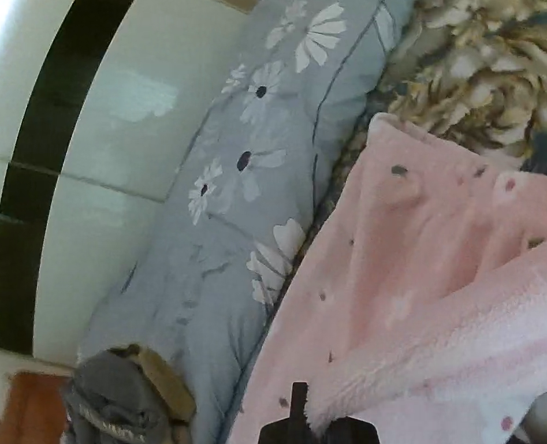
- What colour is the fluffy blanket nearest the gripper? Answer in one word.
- Pink
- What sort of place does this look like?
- A bed with soft bedding
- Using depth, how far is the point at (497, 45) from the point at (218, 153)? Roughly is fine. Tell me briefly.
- Close to 0.68 meters.
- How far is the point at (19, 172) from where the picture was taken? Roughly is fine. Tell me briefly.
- 1.45 meters from the camera.
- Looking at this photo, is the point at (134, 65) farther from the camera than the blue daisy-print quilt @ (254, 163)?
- Yes.
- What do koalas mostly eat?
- Eucalyptus leaves
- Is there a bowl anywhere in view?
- No, there isn't
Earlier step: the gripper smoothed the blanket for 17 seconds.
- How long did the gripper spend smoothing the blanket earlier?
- 17 seconds
